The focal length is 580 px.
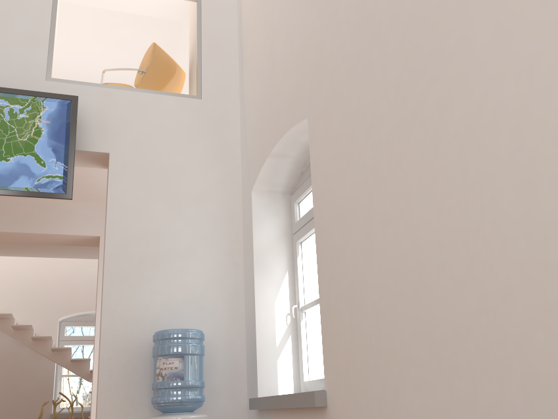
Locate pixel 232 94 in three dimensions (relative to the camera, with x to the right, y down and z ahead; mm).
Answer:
(-428, -1056, 5385)

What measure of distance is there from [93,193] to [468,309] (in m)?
5.61

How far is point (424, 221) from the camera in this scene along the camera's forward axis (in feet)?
7.45

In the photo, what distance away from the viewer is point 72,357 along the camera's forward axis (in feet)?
39.6

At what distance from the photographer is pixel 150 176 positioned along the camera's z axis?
488 cm

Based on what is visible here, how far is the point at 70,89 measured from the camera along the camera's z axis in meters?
4.91

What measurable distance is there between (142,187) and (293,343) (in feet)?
5.79

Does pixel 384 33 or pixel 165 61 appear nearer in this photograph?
pixel 384 33

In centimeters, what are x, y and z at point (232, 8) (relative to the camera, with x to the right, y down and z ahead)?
(-45, -195, 570)

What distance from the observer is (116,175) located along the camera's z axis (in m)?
4.79

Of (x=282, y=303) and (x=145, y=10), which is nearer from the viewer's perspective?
(x=282, y=303)

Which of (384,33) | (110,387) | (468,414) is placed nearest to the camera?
(468,414)

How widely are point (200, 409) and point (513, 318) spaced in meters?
3.18

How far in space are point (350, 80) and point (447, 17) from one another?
0.86 metres

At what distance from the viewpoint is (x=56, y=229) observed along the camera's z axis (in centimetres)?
690

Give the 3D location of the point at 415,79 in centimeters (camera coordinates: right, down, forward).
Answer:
(56, -53, 241)

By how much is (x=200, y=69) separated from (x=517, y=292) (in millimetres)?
4193

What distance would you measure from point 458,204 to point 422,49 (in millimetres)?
699

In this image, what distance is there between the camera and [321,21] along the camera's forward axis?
138 inches

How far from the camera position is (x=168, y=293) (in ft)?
15.1

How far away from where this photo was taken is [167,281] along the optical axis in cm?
464

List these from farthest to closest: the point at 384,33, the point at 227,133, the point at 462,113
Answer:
the point at 227,133 > the point at 384,33 > the point at 462,113

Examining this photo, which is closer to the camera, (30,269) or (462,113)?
(462,113)
